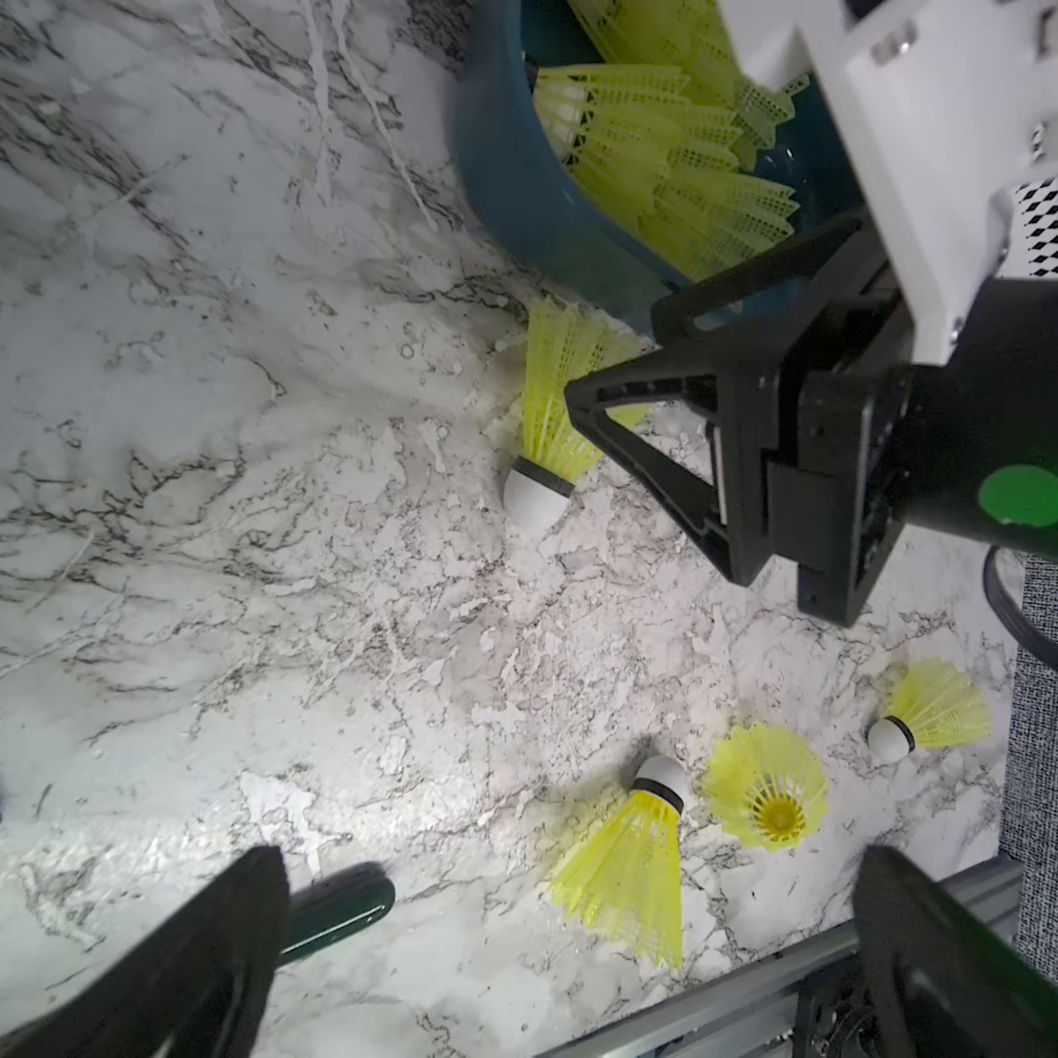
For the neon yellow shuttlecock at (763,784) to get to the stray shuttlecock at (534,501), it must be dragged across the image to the left.
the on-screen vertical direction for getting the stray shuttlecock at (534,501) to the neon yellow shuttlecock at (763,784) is down
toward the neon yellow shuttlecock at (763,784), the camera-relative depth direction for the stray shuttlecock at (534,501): farther
